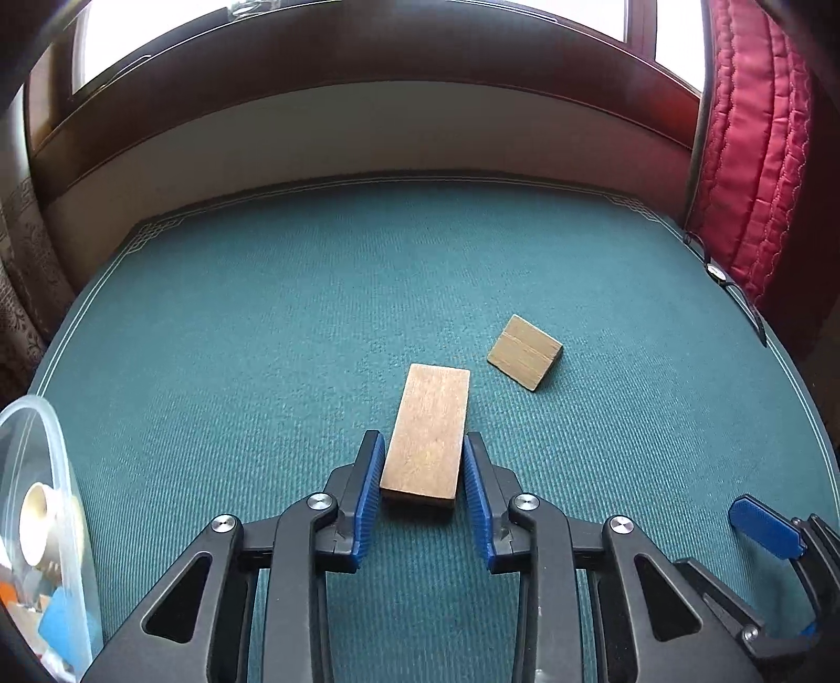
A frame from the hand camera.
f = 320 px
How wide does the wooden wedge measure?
3.1 cm.
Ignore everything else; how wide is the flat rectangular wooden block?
2.6 cm.
